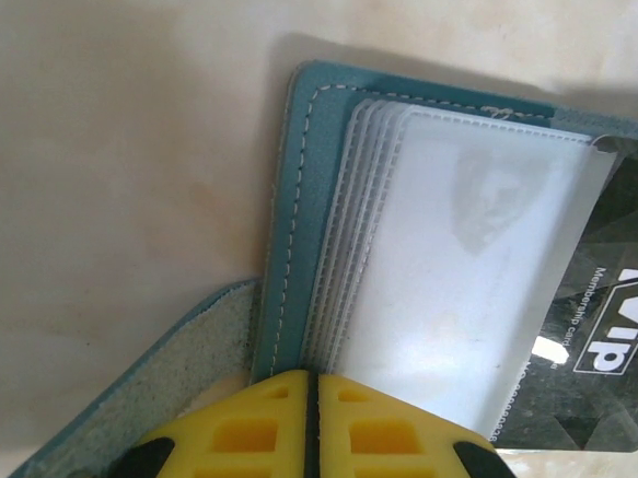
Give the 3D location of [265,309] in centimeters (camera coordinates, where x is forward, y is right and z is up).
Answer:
(8.4, -1.0, -1.4)

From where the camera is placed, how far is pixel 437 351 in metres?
0.097

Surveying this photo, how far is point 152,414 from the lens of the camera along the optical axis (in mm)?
68

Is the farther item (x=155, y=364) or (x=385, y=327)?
(x=385, y=327)

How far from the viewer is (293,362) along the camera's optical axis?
0.294 feet

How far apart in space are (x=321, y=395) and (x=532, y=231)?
0.056 metres

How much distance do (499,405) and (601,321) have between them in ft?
0.107

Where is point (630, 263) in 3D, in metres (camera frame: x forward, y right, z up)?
(0.101, 0.073, -0.006)

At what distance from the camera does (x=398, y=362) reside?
0.095 metres

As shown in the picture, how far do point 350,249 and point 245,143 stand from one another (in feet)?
0.089

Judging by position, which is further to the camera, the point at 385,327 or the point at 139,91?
the point at 385,327

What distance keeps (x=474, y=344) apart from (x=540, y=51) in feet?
0.213

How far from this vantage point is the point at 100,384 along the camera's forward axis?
0.268ft

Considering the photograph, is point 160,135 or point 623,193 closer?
point 160,135

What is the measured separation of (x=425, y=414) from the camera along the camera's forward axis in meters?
0.072

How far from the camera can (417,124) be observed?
7.4cm

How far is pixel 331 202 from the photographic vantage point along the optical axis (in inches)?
3.08

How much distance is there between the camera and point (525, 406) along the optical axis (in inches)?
4.47

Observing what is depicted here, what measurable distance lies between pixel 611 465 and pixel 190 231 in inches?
8.35

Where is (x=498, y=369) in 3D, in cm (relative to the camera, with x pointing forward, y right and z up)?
(10.6, 4.4, -3.2)

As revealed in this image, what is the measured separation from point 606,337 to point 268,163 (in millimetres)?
95
